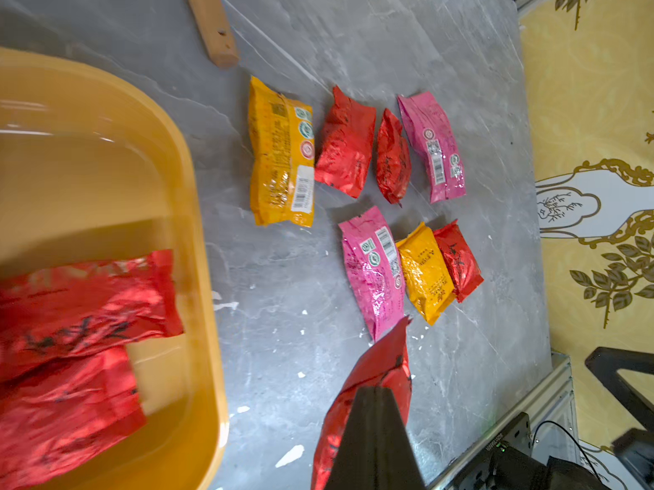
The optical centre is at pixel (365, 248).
Assuming the axes x right, y down, z forward, what is the location of the wooden handle in mm relative to the camera?
=> -114, -147, 225
